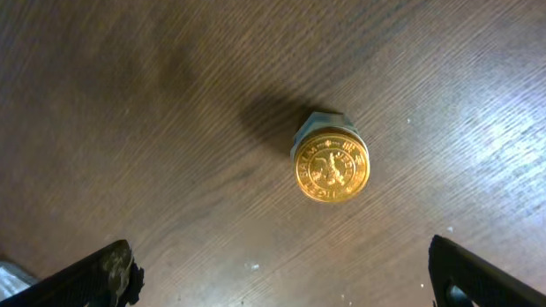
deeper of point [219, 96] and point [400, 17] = point [219, 96]
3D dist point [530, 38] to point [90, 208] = 12.9 in
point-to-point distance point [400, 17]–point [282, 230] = 6.5 in
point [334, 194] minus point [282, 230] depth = -2.9 in
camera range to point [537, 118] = 6.9 in
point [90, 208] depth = 9.4 in
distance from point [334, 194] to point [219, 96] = 3.9 in
